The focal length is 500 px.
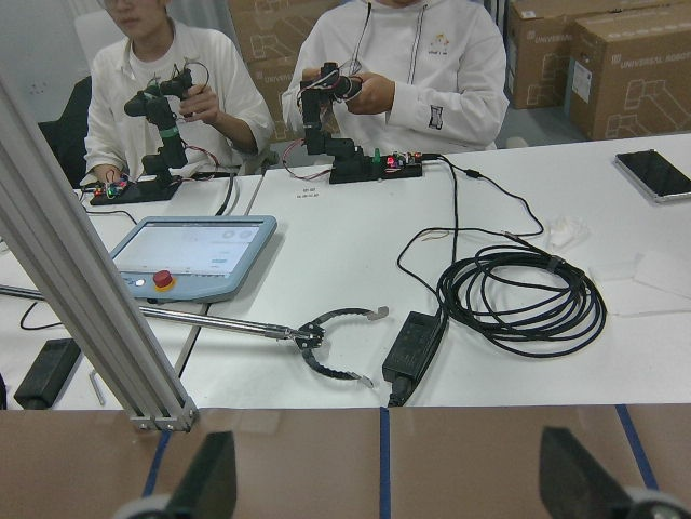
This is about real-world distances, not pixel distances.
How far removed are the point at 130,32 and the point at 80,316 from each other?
1110 millimetres

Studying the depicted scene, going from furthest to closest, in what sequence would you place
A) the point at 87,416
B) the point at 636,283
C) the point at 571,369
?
1. the point at 636,283
2. the point at 571,369
3. the point at 87,416

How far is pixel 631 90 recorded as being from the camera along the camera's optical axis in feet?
7.67

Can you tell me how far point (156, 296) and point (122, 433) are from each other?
286 millimetres

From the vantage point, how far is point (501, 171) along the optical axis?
101.3 cm

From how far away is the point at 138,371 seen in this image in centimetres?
49.4

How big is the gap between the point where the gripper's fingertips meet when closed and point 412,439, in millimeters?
371

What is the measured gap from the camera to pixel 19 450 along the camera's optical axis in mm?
564

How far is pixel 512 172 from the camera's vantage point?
1.00 meters

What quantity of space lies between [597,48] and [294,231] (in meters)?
2.05

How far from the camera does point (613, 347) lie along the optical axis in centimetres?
65.0

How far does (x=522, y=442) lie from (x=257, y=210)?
2.325ft

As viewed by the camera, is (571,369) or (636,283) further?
(636,283)

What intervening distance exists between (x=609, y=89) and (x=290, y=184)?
1931 millimetres

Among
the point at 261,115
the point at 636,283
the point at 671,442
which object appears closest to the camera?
the point at 671,442

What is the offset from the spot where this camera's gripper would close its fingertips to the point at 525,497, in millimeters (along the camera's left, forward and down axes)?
(-147, 288, 155)

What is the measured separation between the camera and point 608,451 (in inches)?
18.43

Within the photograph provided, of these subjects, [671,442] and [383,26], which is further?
[383,26]

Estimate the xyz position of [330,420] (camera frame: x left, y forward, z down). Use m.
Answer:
(0.018, 0.537, 0.171)

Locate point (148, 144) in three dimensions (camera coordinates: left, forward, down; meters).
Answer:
(0.578, 1.456, -0.334)

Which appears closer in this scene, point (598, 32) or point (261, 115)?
point (261, 115)

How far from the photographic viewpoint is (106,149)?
4.943 ft

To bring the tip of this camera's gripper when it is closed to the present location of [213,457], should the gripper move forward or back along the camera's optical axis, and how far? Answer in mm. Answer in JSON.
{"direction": "back", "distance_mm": 33}

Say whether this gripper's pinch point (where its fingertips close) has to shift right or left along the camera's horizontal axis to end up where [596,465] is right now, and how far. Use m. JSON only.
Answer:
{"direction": "right", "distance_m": 0.049}

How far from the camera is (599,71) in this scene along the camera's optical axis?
2.31m

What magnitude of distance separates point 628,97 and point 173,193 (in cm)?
219.6

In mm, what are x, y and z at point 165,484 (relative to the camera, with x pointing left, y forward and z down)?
(184, 506, 227)
